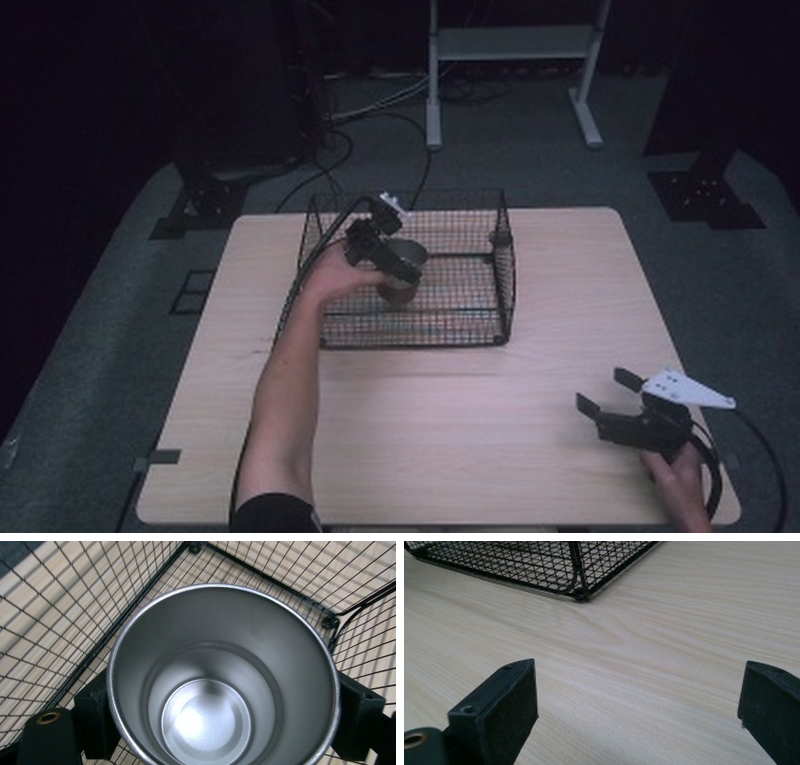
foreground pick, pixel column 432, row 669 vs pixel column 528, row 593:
pixel column 432, row 669
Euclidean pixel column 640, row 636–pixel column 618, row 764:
10cm
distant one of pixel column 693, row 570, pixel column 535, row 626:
pixel column 693, row 570
